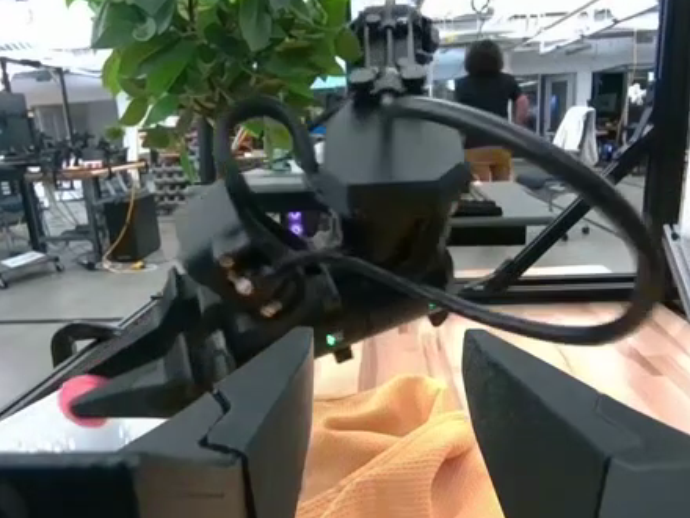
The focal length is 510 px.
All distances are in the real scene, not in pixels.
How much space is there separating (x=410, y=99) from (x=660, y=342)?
55.9 centimetres

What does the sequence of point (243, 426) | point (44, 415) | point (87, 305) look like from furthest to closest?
point (87, 305), point (44, 415), point (243, 426)

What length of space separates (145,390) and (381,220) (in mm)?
138

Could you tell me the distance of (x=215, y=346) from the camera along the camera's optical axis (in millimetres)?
245

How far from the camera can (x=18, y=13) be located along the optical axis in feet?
15.06

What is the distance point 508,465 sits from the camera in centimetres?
8.3

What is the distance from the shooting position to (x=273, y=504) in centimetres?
7.1

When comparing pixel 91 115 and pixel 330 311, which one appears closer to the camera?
pixel 330 311

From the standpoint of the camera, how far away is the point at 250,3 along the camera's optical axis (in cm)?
35.4

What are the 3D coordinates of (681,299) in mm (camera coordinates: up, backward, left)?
(-55, -693, -462)

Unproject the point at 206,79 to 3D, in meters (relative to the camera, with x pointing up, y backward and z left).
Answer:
(0.134, -0.379, 0.104)

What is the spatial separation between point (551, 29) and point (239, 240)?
204.69 inches

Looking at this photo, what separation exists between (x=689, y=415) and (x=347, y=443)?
1.077 feet

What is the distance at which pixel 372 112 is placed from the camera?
0.21 meters

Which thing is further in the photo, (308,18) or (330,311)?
(308,18)

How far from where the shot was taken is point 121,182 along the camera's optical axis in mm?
4496

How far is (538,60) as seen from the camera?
4658 mm

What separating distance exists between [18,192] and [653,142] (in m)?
4.46

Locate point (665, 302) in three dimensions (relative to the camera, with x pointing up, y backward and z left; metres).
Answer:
(-0.063, -0.729, -0.463)

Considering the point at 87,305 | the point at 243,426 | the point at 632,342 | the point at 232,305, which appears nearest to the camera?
the point at 243,426

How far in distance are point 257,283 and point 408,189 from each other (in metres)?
0.08

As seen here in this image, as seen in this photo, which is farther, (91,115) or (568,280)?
(91,115)

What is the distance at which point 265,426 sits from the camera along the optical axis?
0.07 m
